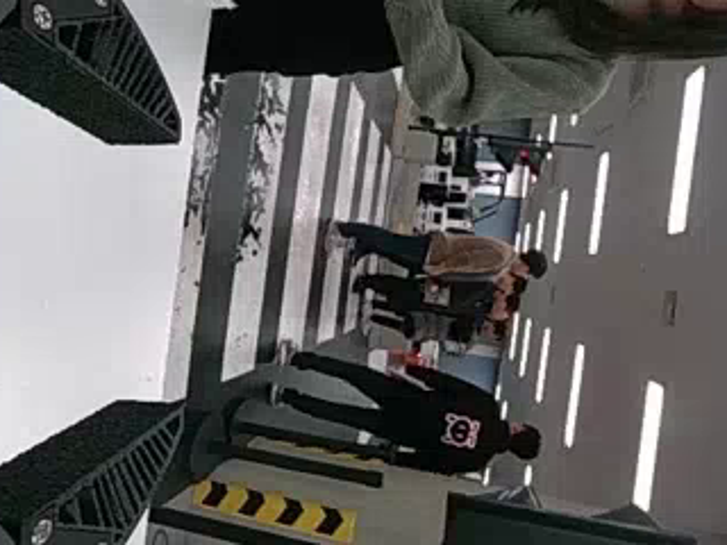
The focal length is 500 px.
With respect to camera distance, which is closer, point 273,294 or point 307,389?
point 273,294

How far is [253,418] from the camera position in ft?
9.799

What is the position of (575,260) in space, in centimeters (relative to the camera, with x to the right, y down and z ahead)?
(302.9, -18.0, 702.5)

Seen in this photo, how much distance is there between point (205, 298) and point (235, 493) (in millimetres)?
935

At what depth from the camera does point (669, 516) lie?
128.43 inches

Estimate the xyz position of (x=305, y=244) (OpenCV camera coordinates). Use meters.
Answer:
(-0.415, -0.204, 3.531)

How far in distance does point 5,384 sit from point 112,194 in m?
0.213

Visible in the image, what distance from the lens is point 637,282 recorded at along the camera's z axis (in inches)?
176.24

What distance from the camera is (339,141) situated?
13.169 feet

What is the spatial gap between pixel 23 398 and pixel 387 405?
2.838m

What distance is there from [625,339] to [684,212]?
4.654ft

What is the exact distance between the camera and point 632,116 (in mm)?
5294

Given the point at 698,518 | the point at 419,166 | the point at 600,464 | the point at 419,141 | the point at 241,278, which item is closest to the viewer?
the point at 241,278

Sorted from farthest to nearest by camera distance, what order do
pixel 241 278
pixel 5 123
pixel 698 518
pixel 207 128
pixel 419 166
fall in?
pixel 419 166, pixel 698 518, pixel 241 278, pixel 207 128, pixel 5 123

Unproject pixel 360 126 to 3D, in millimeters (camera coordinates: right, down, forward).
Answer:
(-34, -1378, 4625)

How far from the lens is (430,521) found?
2.315 meters

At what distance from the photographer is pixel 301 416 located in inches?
154.86

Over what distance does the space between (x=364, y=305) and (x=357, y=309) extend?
1.256 ft

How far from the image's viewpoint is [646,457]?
3.697 metres

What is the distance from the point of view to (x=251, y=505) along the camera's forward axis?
7.476ft

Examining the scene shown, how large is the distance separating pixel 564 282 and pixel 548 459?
101.77 inches

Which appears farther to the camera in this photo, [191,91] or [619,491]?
[619,491]

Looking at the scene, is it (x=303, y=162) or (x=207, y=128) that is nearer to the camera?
(x=207, y=128)
